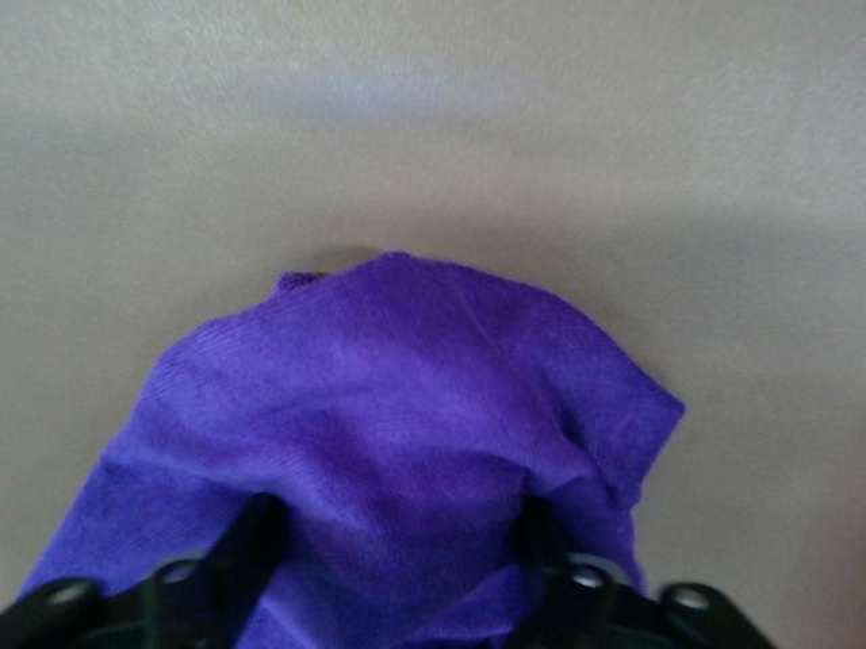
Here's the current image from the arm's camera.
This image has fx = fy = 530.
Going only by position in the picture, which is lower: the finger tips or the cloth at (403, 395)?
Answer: the finger tips
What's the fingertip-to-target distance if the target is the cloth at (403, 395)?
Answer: about 65 mm
